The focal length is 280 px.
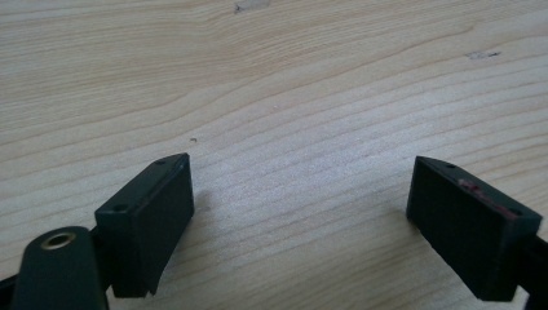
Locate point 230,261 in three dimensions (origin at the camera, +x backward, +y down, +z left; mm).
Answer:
(-99, 38, 15)

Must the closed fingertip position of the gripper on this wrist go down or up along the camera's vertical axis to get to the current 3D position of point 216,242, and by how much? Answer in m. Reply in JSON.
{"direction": "down", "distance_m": 0.025}

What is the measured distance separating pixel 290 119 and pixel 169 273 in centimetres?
7.7

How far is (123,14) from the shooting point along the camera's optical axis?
0.16 meters

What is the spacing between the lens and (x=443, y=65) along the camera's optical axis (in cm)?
14.2

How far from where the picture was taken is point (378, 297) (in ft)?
0.31

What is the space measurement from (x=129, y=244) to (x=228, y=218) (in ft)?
0.15

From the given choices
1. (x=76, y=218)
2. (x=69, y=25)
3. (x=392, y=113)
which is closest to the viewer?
(x=76, y=218)

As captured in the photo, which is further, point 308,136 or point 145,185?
point 308,136

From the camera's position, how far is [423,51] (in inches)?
5.78

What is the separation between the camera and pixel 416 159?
0.09 metres

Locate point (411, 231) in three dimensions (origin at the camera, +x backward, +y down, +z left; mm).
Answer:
(-104, 29, -52)

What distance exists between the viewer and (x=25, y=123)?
12.4cm

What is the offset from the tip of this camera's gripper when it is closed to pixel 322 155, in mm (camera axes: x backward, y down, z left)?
(-6, -6, -10)

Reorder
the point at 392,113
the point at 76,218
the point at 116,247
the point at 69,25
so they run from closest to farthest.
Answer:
the point at 116,247
the point at 76,218
the point at 392,113
the point at 69,25

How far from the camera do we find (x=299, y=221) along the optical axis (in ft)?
0.35

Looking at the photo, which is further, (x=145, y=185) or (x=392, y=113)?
(x=392, y=113)

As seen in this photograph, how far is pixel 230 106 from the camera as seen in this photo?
5.06 inches

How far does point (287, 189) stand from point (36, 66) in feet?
0.46

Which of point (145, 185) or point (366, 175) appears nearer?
point (145, 185)

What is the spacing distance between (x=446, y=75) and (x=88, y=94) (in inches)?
6.86

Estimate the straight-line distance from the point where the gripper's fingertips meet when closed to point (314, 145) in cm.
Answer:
1.5

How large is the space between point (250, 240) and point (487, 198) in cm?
7.3

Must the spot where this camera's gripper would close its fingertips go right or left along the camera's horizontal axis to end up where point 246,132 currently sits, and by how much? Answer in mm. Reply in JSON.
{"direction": "left", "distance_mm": 22}

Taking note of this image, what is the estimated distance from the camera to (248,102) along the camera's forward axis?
130mm

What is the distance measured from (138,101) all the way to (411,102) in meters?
0.13

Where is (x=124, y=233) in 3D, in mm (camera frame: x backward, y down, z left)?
(-62, 17, 33)
